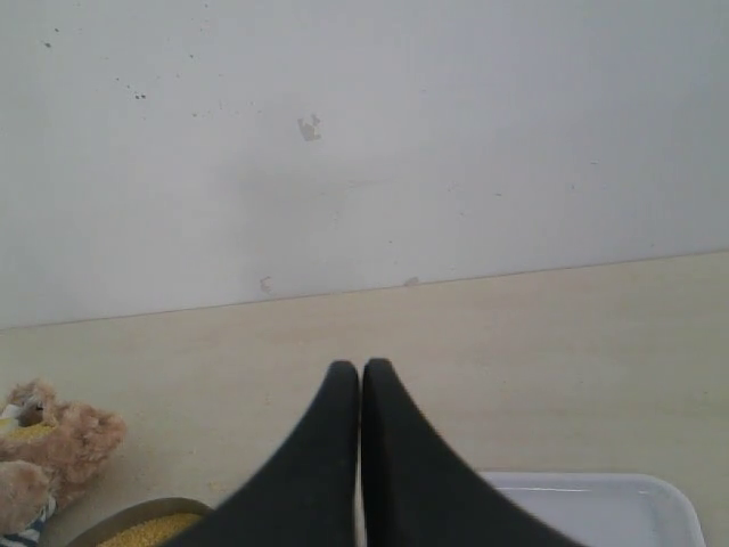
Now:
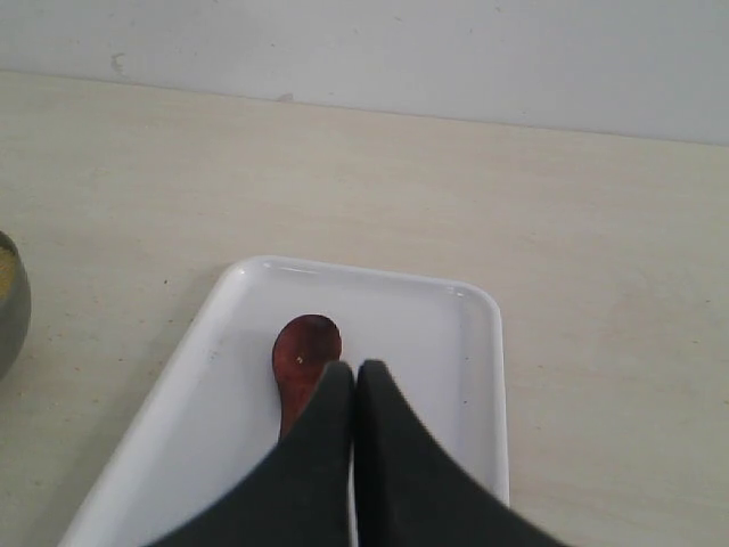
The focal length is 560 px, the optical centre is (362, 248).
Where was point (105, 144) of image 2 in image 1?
[267, 366]
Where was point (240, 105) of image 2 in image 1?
[373, 298]
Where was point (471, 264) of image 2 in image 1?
[646, 449]
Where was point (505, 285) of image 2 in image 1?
[691, 471]
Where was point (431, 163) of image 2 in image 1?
[570, 327]
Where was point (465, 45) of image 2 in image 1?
[573, 203]
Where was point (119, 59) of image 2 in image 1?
[266, 282]
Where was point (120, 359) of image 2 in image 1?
out of view
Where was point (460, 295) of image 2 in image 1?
[644, 492]
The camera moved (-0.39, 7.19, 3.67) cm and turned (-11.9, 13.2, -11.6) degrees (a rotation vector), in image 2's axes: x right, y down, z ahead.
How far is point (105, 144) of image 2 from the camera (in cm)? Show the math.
Same point in image 1: (267, 366)
Lens distortion: small
Without the rotation = (267, 366) rotated by (11.9, -13.2, 11.6) degrees = (118, 216)
Disparity in y = 216 - 144 = 72 px
Pixels from centre = 216 - 248 = -32 px
Depth = (focal length * move down - pixels from centre * move ahead) / disparity = (560 * 7.19 - (-32) * 3.67) / 72 = (4026.4 - (-117.44)) / 72 = 4143.84 / 72 = 57.6 cm
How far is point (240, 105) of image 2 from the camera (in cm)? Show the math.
Same point in image 1: (373, 298)
Lens distortion: small
Without the rotation = (373, 298) rotated by (11.9, -13.2, 11.6) degrees = (244, 169)
Disparity in y = 169 - 105 = 64 px
Pixels from centre = 169 - 248 = -79 px
Depth = (focal length * move down - pixels from centre * move ahead) / disparity = (560 * 7.19 - (-79) * 3.67) / 64 = (4026.4 - (-289.93)) / 64 = 4316.33 / 64 = 67.4 cm
